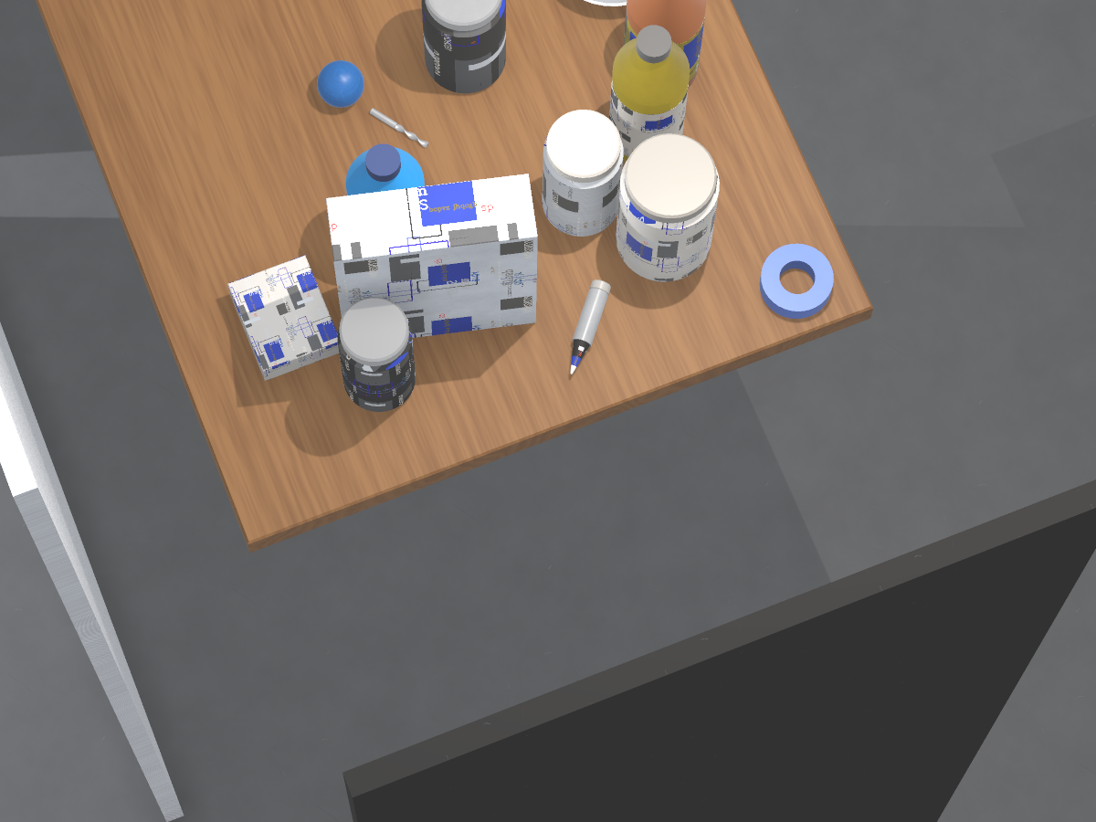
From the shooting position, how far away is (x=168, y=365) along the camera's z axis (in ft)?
12.671

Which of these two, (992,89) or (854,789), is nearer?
(854,789)

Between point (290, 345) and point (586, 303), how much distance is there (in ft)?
0.871

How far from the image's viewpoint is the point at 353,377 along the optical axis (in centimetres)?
288.9

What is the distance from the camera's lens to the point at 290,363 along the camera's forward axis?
9.695 feet

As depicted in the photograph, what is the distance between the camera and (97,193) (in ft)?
12.896

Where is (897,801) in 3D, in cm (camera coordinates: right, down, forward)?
(35.2, 39.4, 338.0)

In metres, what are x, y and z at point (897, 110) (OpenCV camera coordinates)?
(0.415, -0.356, 3.975)

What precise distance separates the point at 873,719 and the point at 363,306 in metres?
0.572

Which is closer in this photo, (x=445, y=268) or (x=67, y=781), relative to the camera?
(x=445, y=268)

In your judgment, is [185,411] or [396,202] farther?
[185,411]

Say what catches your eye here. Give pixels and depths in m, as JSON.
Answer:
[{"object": "box", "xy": [284, 317], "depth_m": 2.960}]

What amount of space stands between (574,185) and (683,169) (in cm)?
9.8

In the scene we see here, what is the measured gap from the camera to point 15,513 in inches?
149.72

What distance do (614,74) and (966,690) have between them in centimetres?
62.6

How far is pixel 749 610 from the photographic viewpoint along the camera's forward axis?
377.5 centimetres

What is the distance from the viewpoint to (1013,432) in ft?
12.620

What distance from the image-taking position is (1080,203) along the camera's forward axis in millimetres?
3939
